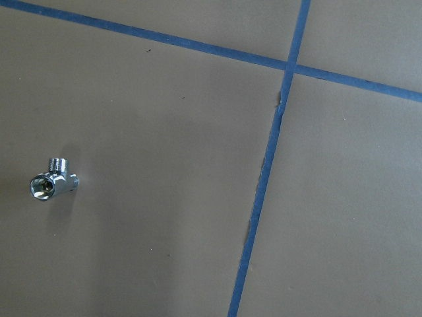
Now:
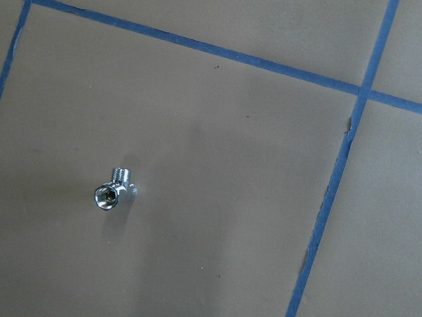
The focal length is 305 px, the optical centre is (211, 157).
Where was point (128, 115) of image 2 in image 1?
[63, 104]
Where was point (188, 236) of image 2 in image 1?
[135, 220]
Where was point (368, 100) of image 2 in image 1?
[295, 74]
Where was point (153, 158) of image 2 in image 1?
[93, 146]
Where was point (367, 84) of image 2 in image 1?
[293, 59]
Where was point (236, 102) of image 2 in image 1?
[170, 84]
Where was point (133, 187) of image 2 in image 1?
[75, 178]
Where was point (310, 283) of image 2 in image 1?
[255, 251]
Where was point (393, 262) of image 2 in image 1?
[329, 223]
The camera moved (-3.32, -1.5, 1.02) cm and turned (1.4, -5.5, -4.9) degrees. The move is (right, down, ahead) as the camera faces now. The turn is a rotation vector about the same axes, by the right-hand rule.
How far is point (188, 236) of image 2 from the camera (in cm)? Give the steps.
Same point in image 1: (135, 220)
Lens distortion: small
Without the rotation = (135, 220) rotated by (-1.4, 5.5, 4.9) degrees = (160, 221)
Disparity in x = 160 − 188 = -28 px
Pixels from centre = 160 − 211 = -51 px
Depth = (focal length × move right − pixels from centre × move ahead) ÷ disparity = (305 × (-3.32) − (-51) × 1.02) ÷ (-28) = (-1012.6 − (-52.02)) ÷ (-28) = -960.58 ÷ (-28) = 34.3 cm
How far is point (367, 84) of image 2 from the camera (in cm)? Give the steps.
Same point in image 1: (293, 59)
Lens distortion: small
Without the rotation = (293, 59) rotated by (-1.4, 5.5, 4.9) degrees = (333, 73)
Disparity in x = 333 − 367 = -34 px
Pixels from centre = 333 − 211 = 122 px
Depth = (focal length × move right − pixels from centre × move ahead) ÷ disparity = (305 × (-3.32) − 122 × 1.02) ÷ (-34) = (-1012.6 − 124.44) ÷ (-34) = -1137.04 ÷ (-34) = 33.4 cm
